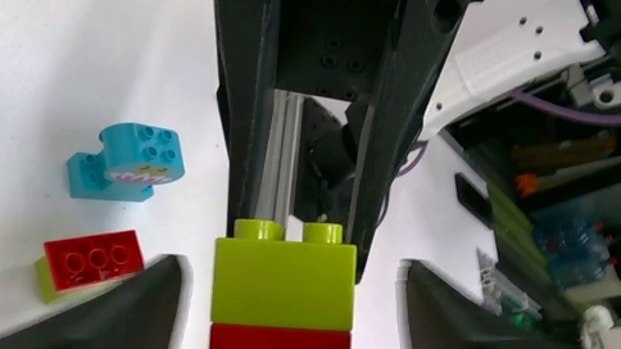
Input: Copying the photo's arrangement of the cyan lego located at (140,158) and the binned green lego located at (271,280) onto a shelf, which side would the cyan lego located at (140,158) occupy, right or left?
Output: left
Input: In a photo editor, should I drag the cyan lego located at (140,158) left or right to bring it horizontally closer to the binned green lego located at (271,280)?
Output: right
